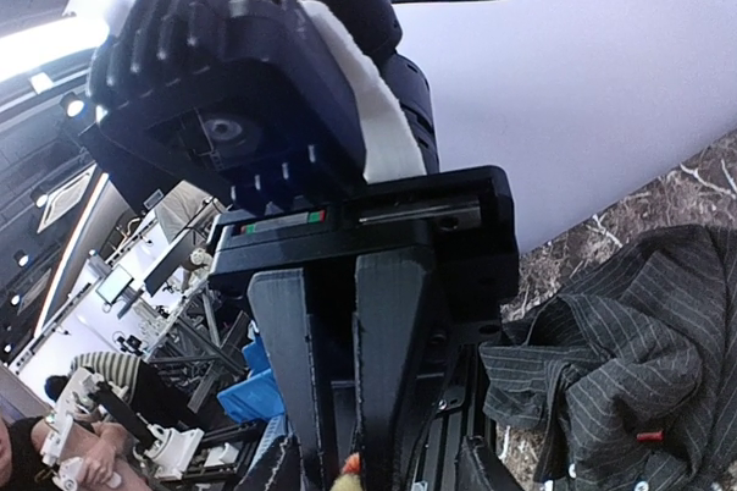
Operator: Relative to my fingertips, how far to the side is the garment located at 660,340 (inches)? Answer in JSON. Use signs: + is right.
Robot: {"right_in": 9.4}
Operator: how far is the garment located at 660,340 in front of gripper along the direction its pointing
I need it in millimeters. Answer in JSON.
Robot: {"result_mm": 168}
